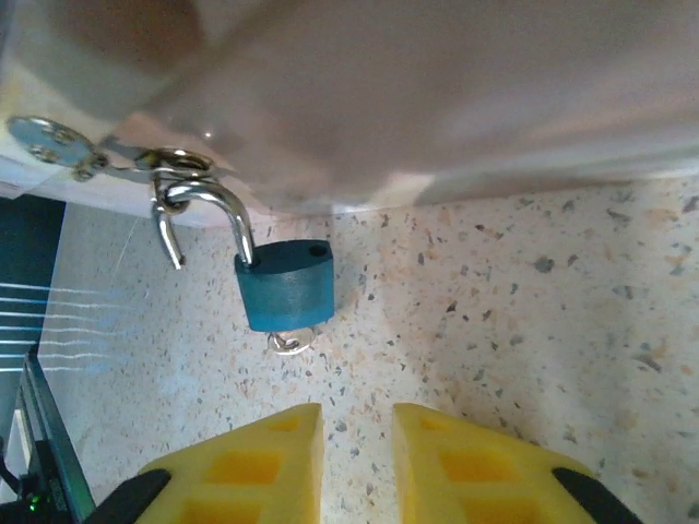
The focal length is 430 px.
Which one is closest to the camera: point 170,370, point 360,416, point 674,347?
point 674,347

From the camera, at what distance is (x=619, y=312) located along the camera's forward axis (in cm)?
7.4

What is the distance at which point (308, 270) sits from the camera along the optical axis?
105mm

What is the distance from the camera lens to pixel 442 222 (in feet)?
0.344

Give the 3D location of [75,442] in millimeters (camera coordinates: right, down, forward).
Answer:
(-211, 135, 325)

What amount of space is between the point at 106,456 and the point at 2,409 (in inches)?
16.54

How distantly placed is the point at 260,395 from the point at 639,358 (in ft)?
0.386

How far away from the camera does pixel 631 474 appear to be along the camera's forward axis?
7.0 centimetres

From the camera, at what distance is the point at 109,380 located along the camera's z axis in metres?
0.284

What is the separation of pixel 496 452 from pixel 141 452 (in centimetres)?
21.8

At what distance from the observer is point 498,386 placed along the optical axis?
0.089 metres

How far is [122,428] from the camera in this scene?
0.824 ft

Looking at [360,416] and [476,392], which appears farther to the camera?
[360,416]

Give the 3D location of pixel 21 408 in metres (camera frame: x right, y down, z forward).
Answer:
(-0.412, 0.178, 0.528)

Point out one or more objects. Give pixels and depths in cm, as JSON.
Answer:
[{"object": "padlock", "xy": [284, 286], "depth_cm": 10.5}, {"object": "tabletop", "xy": [524, 306], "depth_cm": 8.7}, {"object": "key", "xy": [286, 344], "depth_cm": 14.4}]

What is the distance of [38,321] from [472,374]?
0.649m

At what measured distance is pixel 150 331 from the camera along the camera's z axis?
0.790ft

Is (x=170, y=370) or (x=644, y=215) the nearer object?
(x=644, y=215)
